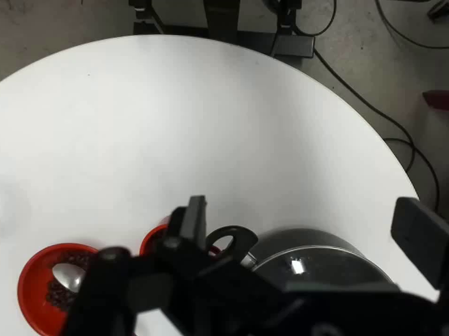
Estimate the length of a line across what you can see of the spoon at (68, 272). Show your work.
Real size ≈ 3.6 cm
Edge pixels: (62, 285), (72, 264)
Apparent size = sqrt((72 - 62)^2 + (285 - 264)^2) = 23 px
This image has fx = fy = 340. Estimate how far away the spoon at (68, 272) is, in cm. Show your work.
Depth = focal length * real size / apparent size = 340 * 3.6 / 23 = 53.2 cm
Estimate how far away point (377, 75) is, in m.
1.246
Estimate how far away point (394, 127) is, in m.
1.271
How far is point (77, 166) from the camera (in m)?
0.538
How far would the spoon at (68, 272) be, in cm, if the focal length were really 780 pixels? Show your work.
Depth = focal length * real size / apparent size = 780 * 3.6 / 23 = 122.1 cm
